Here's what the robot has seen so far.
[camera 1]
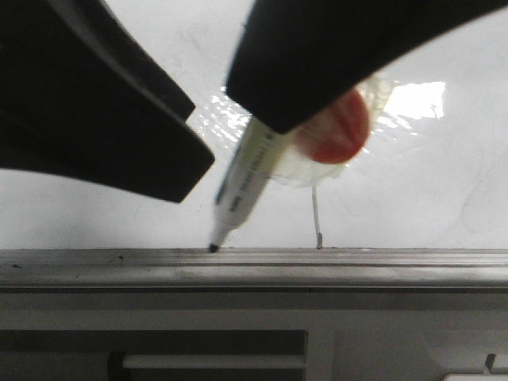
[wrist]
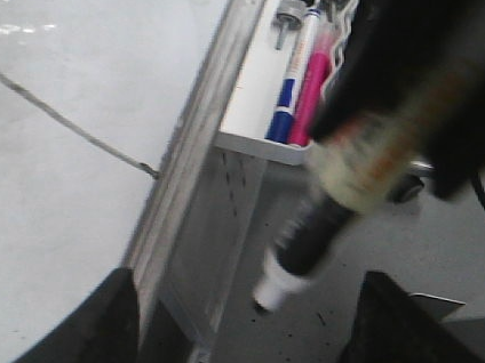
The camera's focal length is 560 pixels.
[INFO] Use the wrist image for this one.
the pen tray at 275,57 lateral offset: right by 29 mm
